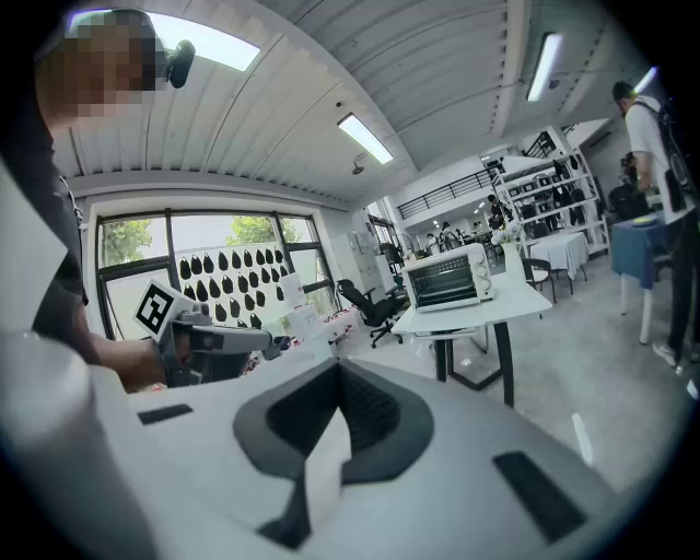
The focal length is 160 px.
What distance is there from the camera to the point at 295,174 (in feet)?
7.817

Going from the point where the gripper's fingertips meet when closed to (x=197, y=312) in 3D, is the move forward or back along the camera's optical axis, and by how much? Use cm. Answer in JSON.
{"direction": "forward", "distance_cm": 9.1}

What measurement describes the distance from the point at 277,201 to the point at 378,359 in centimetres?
279.6

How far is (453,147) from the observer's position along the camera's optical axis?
7.914 ft

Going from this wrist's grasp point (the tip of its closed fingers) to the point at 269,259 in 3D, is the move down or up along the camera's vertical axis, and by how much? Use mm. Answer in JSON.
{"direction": "up", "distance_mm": 370}

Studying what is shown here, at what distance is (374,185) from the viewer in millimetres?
3572

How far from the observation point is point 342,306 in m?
3.572

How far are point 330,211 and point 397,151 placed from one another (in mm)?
1875

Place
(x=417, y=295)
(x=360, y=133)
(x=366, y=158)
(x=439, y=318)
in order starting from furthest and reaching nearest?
(x=366, y=158), (x=360, y=133), (x=417, y=295), (x=439, y=318)

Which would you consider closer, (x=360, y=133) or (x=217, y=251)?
(x=360, y=133)

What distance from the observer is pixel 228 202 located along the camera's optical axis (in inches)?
76.30

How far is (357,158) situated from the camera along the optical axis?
2411 mm

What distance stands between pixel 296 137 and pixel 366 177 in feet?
6.256

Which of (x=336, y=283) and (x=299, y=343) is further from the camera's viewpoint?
(x=336, y=283)

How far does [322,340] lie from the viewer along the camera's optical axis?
2164 millimetres

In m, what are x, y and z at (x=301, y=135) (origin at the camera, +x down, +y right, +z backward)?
(-1.776, -0.497, -1.625)

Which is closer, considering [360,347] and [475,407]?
[475,407]

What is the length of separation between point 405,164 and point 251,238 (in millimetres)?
3314

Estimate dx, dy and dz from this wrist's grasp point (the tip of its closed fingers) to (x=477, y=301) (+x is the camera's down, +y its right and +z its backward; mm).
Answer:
(49, 637, -534)

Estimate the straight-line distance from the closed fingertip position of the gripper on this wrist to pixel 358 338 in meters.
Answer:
2.780

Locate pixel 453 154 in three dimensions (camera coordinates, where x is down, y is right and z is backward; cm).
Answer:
(-258.3, 230.7, -256.0)

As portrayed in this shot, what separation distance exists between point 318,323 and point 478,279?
1929 millimetres

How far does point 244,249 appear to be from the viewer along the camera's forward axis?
7.368 ft

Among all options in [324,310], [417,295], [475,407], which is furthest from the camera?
[324,310]

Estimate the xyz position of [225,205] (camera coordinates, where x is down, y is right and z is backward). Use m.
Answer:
(-1.065, -1.660, -1.971)

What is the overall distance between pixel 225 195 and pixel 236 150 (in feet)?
2.028

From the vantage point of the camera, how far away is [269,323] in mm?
2304
